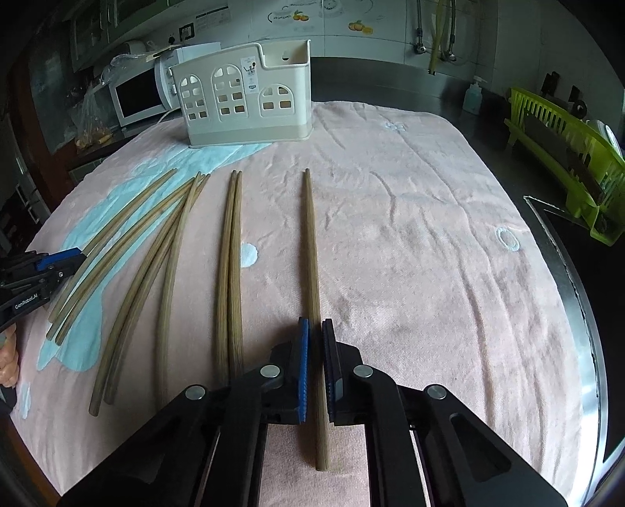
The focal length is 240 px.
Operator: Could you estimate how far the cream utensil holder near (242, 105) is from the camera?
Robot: around 10.1 inches
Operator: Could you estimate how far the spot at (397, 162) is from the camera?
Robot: around 9.8 inches
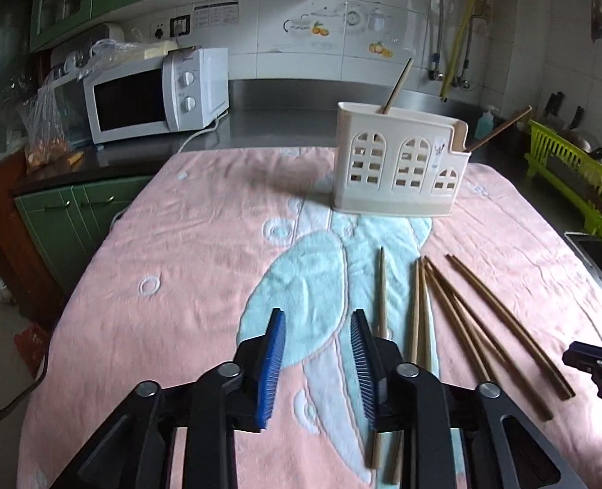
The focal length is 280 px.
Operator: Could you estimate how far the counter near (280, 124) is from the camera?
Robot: around 31.5 inches
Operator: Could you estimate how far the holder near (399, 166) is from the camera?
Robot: around 13.4 inches
